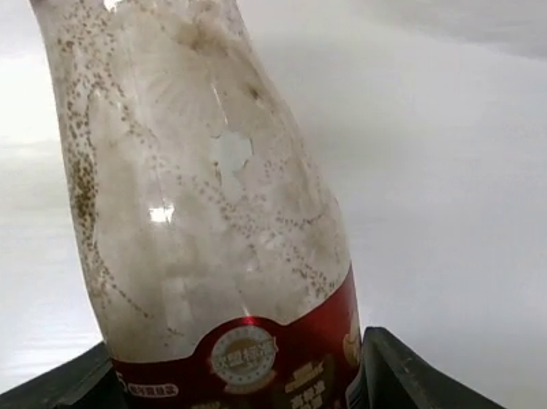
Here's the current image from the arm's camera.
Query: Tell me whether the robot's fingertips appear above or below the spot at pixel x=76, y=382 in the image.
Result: above
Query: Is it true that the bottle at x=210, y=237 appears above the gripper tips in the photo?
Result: yes
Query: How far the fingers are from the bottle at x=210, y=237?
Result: 6.3 cm
